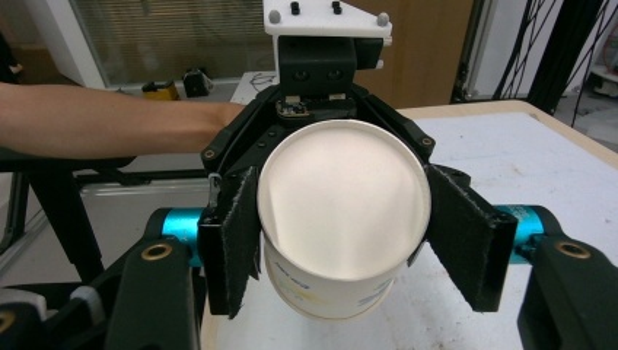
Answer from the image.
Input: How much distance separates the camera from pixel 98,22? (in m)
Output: The distance between the lens and pixel 98,22 is 2.261m.
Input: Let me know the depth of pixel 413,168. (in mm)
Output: The range from the camera to pixel 413,168 is 101mm.
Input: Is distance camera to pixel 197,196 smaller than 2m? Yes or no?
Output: yes
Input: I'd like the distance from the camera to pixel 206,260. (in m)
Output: Pixel 206,260 appears at a camera distance of 0.071m.
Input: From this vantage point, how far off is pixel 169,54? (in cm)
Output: The range from the camera to pixel 169,54 is 244.8cm.
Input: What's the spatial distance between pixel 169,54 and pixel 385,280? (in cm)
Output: From pixel 169,54 to pixel 385,280 it is 277.4cm.
